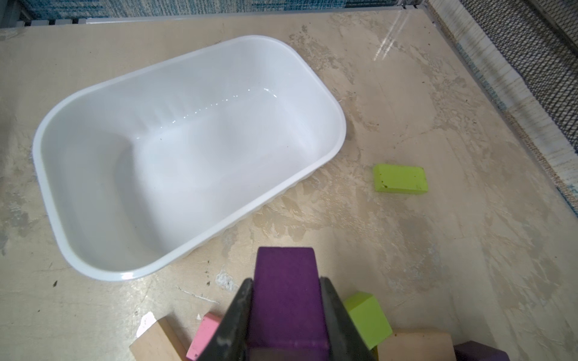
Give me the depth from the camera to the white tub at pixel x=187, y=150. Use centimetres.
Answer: 23.7 cm.
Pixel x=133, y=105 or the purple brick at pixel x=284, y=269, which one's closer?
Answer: The purple brick at pixel x=284, y=269.
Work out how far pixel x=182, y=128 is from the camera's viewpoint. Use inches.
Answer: 9.7 in.
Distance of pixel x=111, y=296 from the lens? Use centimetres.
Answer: 18.1 cm.
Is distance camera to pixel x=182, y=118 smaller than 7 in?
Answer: Nope.
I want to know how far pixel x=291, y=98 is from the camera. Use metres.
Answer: 0.257 m.
